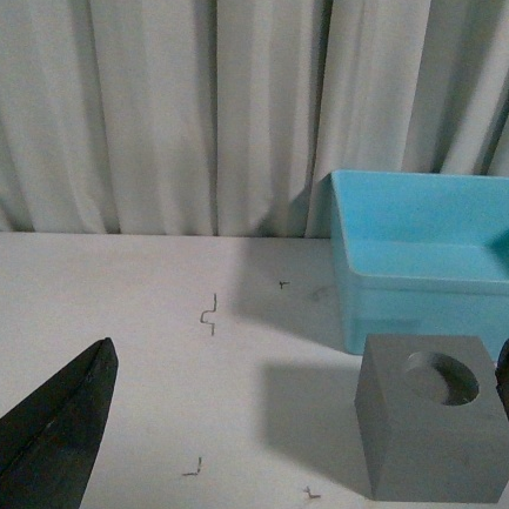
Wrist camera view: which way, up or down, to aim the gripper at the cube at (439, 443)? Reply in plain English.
Move down in the image.
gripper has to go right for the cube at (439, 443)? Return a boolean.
True
